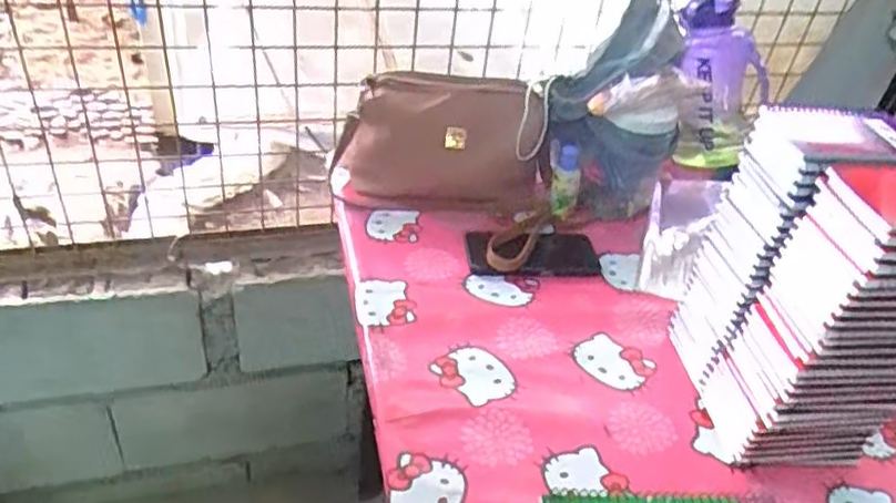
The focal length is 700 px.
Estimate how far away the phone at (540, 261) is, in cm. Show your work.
Edge pixels: (466, 253), (596, 255)
Actual span across the view ≈ 16.6 cm
Span in the image = sqrt((596 - 466)^2 + (255 - 253)^2) = 130 px
Depth = focal length * actual span / span in the image = 700 * 16.6 / 130 = 89.4 cm
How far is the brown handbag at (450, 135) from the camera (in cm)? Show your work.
Edge pixels: (340, 135), (540, 151)
Actual span across the view ≈ 26.9 cm
Span in the image = sqrt((540 - 340)^2 + (151 - 135)^2) = 201 px
Depth = focal length * actual span / span in the image = 700 * 26.9 / 201 = 93.7 cm
